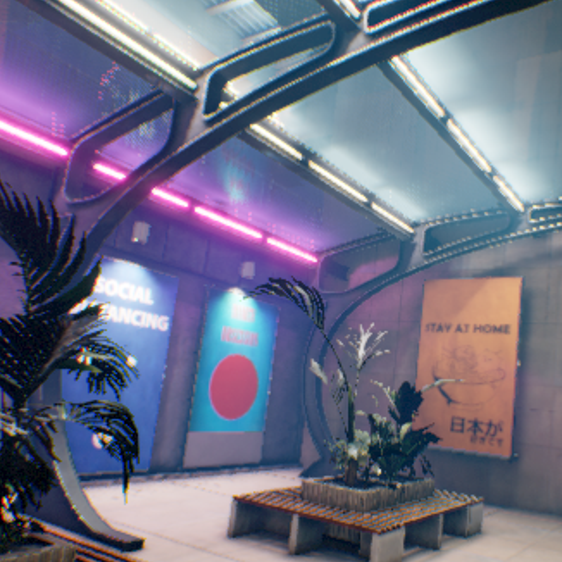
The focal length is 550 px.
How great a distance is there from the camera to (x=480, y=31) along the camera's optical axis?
15996 mm

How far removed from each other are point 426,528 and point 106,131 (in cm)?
845

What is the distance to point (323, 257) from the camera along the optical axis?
1587cm

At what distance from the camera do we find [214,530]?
8.82 metres

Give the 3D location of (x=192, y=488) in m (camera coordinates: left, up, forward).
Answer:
(1.79, -4.47, 12.11)

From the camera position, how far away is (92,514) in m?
8.38

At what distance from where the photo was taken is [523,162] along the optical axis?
14165mm

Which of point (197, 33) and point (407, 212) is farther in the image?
point (197, 33)

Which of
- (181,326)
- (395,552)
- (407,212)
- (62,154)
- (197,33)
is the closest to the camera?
(395,552)

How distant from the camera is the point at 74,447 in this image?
452 inches

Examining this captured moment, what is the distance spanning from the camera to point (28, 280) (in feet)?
16.0

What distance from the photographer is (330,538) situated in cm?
818

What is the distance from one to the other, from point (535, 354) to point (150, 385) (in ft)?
29.9

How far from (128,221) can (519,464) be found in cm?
1061

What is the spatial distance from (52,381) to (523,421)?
33.3 feet

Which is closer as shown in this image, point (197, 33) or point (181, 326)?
point (181, 326)

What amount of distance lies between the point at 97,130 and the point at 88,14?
3.04 m

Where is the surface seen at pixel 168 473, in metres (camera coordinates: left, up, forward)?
(2.47, -4.45, 13.13)

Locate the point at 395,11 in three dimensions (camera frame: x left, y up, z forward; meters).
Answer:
(-1.45, 3.28, 6.81)

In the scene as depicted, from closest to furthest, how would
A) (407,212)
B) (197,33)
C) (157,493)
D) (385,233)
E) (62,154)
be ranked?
(62,154) < (157,493) < (385,233) < (407,212) < (197,33)

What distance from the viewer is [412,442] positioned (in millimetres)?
9346

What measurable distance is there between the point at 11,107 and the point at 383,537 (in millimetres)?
9687

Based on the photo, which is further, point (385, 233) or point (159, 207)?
point (385, 233)
